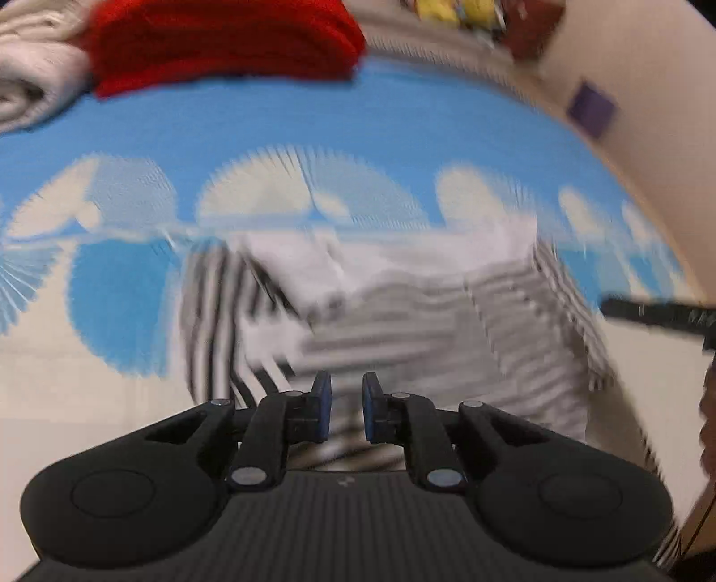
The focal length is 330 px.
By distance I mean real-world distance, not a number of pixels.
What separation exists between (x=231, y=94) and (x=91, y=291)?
432 mm

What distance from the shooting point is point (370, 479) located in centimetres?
6.1

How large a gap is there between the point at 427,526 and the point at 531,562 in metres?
0.020

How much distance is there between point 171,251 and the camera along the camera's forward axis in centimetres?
29.6

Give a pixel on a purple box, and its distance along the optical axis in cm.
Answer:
[590,107], 102.0 cm

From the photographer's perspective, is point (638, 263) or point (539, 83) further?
point (539, 83)

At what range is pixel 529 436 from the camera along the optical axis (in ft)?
0.245

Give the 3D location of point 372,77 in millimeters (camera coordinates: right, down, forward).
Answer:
(53, -521, 666)

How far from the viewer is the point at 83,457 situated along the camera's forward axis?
5.3cm

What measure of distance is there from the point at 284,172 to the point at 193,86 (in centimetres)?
34.1

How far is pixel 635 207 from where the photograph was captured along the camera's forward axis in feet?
2.327

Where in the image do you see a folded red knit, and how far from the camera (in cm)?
[223,40], 44.5 cm

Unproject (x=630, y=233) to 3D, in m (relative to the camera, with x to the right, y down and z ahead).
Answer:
(0.653, -0.160, 0.580)

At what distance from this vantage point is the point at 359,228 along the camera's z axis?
1.199 ft

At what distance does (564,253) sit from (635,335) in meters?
0.174

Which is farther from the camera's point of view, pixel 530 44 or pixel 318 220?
pixel 530 44

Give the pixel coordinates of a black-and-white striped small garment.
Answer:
(425, 331)

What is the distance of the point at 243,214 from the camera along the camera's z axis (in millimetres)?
342

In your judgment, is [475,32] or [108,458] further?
[475,32]

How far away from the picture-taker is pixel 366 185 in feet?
1.358
